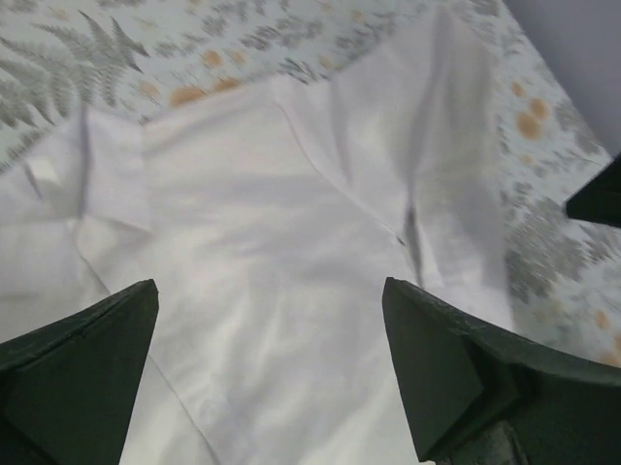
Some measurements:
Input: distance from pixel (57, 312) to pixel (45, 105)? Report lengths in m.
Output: 0.171 m.
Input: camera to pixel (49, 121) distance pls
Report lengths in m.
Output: 0.322 m.
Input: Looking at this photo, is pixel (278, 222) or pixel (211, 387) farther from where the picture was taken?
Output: Pixel (278, 222).
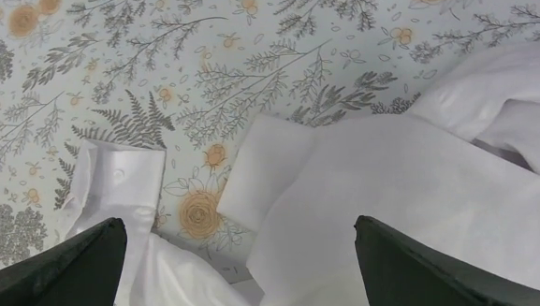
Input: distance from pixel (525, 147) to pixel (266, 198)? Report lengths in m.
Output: 0.190 m.
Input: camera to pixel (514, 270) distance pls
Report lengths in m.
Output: 0.215 m.
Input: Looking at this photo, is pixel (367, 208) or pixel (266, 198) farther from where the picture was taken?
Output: Pixel (266, 198).
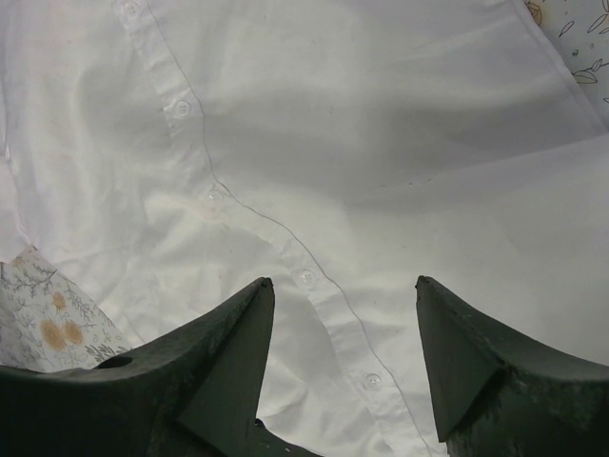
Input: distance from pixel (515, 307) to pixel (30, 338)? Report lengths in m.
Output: 0.545 m.
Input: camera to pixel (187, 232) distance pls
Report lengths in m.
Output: 0.342 m.
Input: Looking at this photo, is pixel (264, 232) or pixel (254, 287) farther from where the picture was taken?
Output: Pixel (264, 232).
